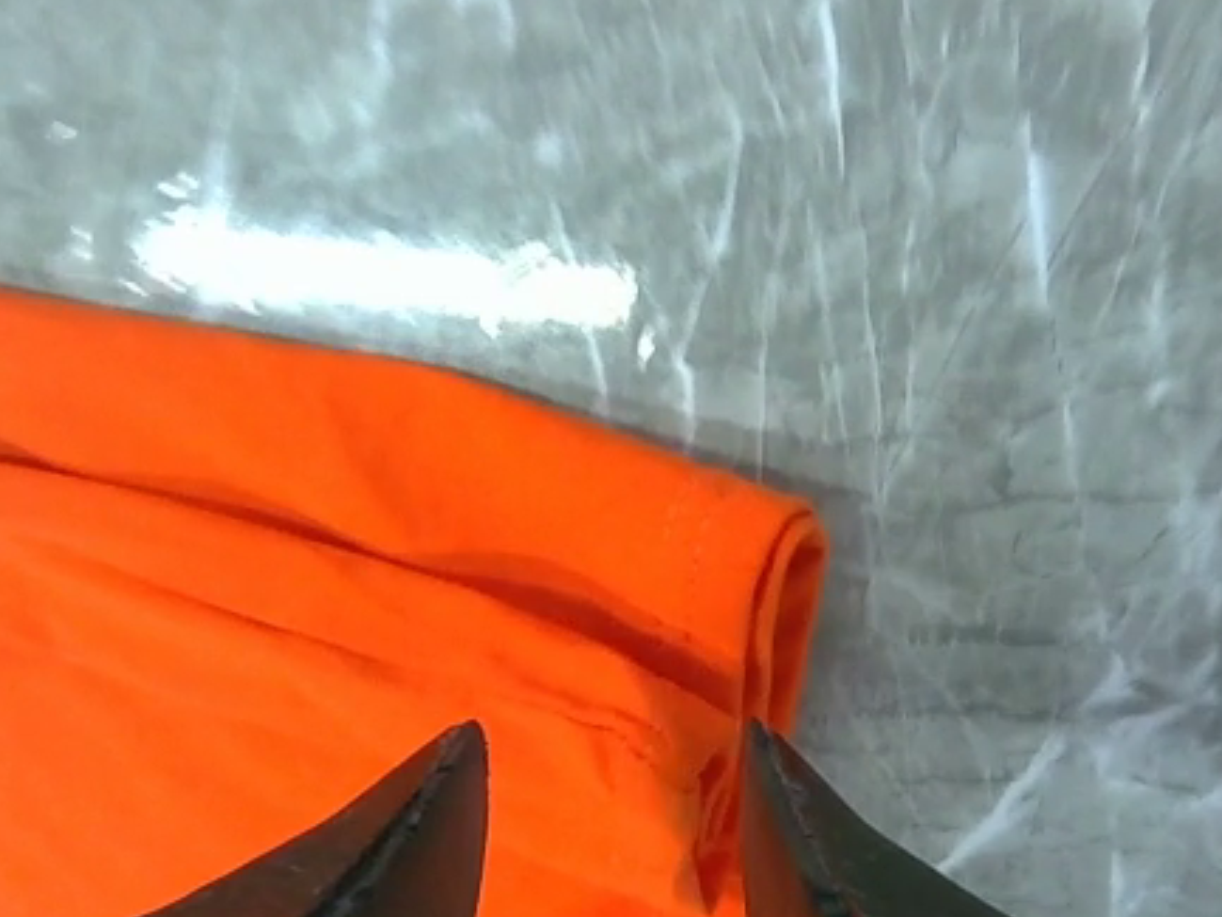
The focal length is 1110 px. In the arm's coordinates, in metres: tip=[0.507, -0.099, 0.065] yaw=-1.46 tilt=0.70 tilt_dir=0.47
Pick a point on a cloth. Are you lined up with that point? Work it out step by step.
Cloth: at (103, 591)
Spot straight below the gripper: (684, 675)
Offset right in the picture ≈ -0.119 m
Offset up in the picture ≈ 0.007 m
Picture right, in the arm's axes = (cos(yaw), sin(yaw)) = (cos(-1.46), sin(-1.46)) = (0.111, -0.994)
Picture up, in the arm's axes = (-sin(yaw), cos(yaw)) = (0.994, 0.111)
Move = offset right × picture right + offset up × picture up = -0.119 × (0.111, -0.994) + 0.007 × (0.994, 0.111) = (-0.006, 0.119) m
New position = tip + move = (0.507, -0.099) + (-0.006, 0.119) = (0.501, 0.020) m
Length of the move = √((-0.006)² + 0.119²) = 0.119 m
Lined up (within 0.02 m)? 0.119 ≥ 0.02, so no
